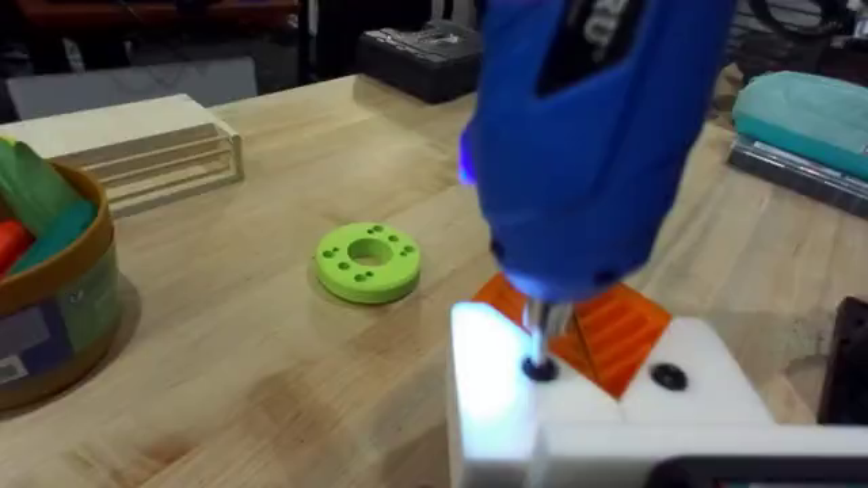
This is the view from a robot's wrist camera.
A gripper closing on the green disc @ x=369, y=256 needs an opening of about 84 millimetres.
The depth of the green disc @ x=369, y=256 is 436 millimetres.
